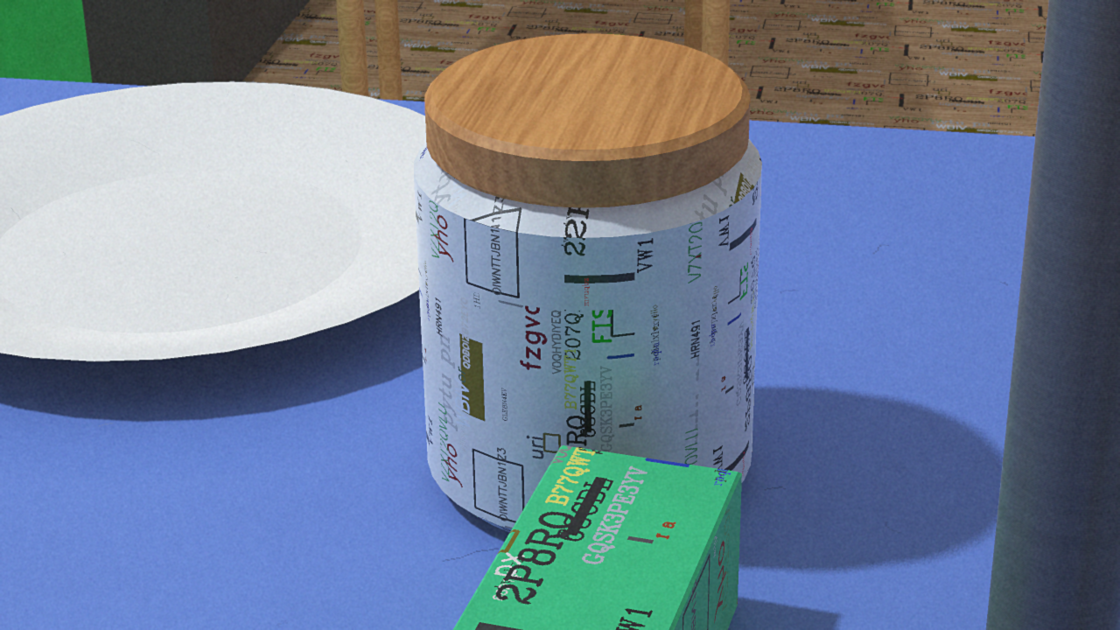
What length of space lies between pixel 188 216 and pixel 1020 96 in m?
2.181

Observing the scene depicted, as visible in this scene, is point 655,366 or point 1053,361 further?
point 655,366

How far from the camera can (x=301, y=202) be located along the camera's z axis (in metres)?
0.721

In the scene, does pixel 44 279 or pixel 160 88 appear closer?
pixel 44 279

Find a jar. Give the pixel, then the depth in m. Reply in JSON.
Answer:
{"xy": [584, 262], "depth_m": 0.498}

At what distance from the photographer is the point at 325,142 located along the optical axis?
748mm

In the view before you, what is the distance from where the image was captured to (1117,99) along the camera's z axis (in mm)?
304

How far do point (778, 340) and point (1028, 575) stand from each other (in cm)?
29.5

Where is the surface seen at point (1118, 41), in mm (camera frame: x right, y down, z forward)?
(79, -39, 300)

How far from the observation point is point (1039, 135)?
1.040 ft

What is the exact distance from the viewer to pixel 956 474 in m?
0.571

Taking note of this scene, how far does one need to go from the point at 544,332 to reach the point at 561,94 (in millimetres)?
60

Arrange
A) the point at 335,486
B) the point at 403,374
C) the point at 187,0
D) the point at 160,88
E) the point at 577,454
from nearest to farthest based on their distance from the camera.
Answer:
the point at 577,454
the point at 335,486
the point at 403,374
the point at 160,88
the point at 187,0

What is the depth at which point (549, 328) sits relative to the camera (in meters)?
0.508

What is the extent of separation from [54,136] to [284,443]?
213 mm

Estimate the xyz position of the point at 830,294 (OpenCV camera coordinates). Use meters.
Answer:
(0.085, -0.006, 0.665)

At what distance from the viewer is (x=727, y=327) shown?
1.723ft

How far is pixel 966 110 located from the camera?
106.86 inches
